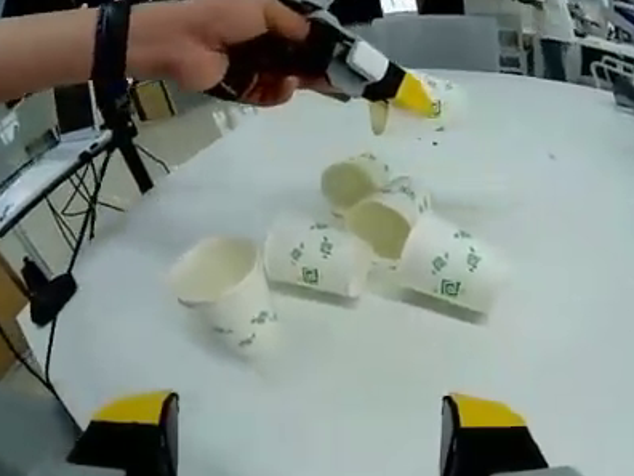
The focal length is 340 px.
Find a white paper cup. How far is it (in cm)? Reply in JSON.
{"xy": [314, 255], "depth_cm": 29.0}
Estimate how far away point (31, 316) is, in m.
0.365
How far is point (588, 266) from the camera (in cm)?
24.8
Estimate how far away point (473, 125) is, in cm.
54.1
